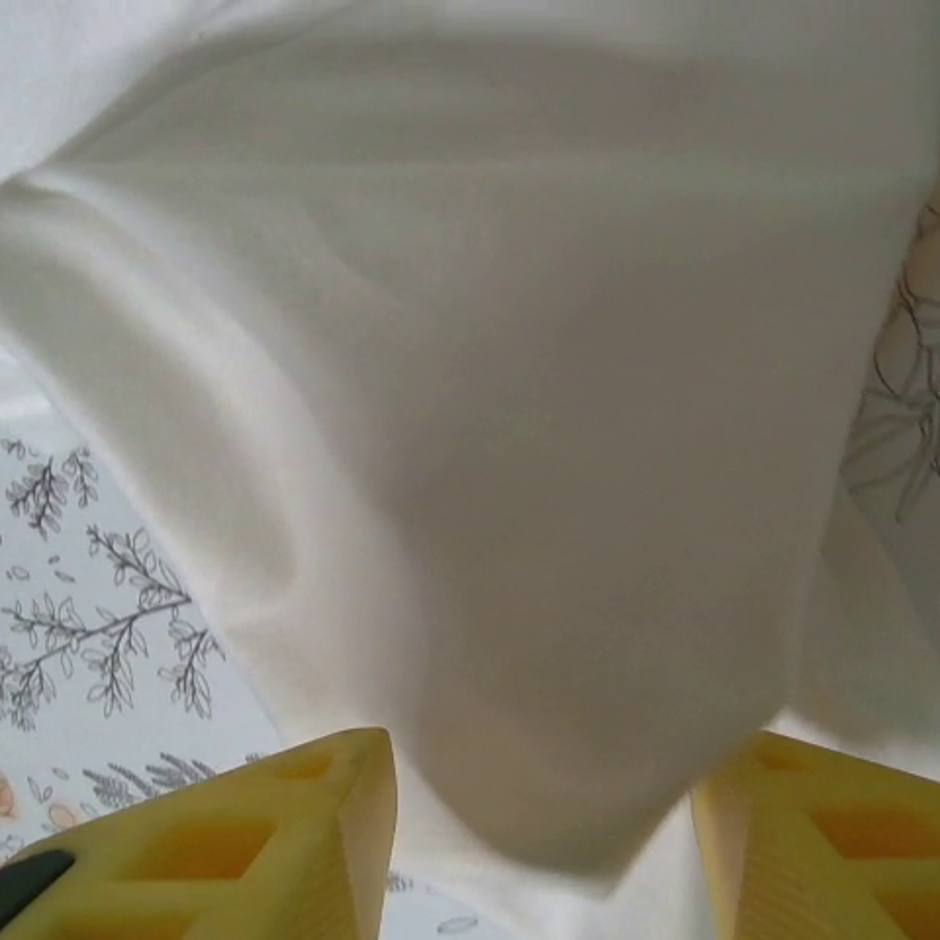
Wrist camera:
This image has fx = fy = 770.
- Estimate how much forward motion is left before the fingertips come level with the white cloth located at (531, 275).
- Roughly 4.7 cm ahead of the tips.
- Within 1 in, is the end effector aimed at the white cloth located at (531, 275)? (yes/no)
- No.
